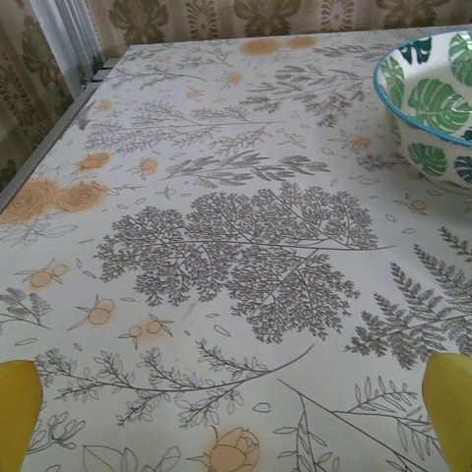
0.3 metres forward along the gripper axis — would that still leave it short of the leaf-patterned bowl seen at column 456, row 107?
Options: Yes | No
No
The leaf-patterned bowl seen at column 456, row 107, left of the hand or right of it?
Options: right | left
right
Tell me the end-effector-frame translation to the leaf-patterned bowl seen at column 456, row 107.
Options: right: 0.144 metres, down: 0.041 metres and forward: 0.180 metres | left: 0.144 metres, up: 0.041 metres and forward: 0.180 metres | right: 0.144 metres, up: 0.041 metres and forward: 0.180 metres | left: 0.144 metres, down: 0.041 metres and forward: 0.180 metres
right: 0.144 metres, up: 0.041 metres and forward: 0.180 metres
